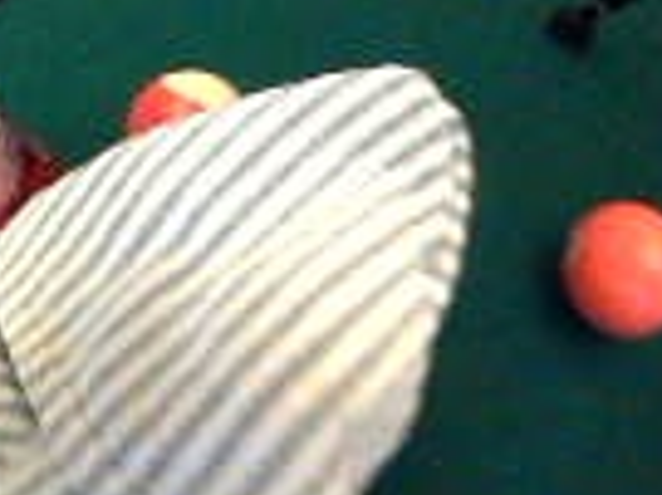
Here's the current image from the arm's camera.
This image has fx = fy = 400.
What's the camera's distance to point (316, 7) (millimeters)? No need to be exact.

Point (316, 7) is at a depth of 286 mm.

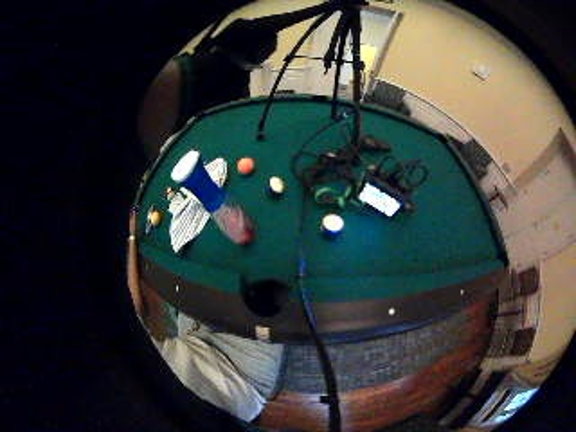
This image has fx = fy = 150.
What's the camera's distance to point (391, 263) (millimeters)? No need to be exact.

Point (391, 263) is at a depth of 383 mm.

